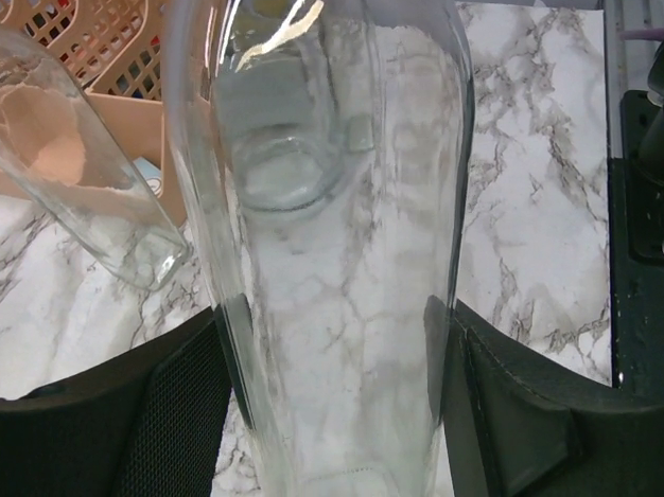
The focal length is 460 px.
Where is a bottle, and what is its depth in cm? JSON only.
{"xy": [0, 88], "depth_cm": 22.7}
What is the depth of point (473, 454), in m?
0.101
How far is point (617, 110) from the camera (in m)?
0.448
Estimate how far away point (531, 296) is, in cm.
34.7
